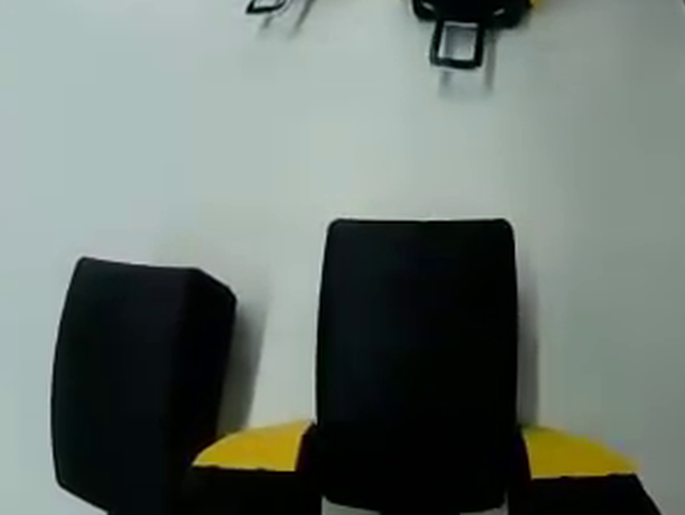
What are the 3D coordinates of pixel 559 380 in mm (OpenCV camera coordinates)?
(62, 38, 130)

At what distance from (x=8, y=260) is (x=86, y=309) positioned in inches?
3.81

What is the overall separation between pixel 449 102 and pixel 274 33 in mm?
94

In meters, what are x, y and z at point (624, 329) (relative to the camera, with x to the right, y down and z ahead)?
(0.086, 0.025, 0.132)

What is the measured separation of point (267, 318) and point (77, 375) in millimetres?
63

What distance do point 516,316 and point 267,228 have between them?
9.3 centimetres

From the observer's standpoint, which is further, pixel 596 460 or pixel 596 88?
pixel 596 88

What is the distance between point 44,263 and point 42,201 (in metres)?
0.034

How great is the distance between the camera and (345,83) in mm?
191

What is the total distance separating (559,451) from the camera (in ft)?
0.295

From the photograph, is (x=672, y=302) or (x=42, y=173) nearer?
(x=672, y=302)

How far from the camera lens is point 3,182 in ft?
0.678

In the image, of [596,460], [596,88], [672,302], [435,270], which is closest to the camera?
[596,460]

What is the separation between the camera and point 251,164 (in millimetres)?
181

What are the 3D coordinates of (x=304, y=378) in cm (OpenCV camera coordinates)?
(-1.2, 3.7, 14.5)

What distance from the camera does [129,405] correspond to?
11.9 cm

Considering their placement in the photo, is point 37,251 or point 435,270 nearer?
point 435,270

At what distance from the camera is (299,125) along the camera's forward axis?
0.185 metres

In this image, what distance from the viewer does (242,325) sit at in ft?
0.509

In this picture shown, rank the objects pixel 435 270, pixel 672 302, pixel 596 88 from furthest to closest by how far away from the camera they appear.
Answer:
1. pixel 596 88
2. pixel 672 302
3. pixel 435 270

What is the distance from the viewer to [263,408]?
0.143 meters

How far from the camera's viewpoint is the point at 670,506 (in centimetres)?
10.7

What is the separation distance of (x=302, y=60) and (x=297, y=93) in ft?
0.064
